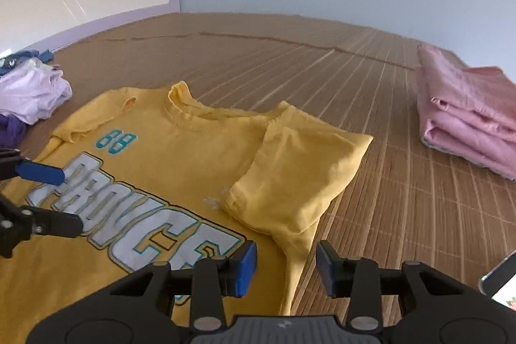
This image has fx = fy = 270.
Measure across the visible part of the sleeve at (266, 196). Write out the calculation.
Real size ≈ 6.8 cm
Edge pixels: (236, 182), (318, 221)
Size in the image = sqrt((318 - 236)^2 + (221 - 182)^2) = 91 px
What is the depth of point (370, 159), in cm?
25.7
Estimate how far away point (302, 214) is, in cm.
18.2
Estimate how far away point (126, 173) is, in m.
0.219
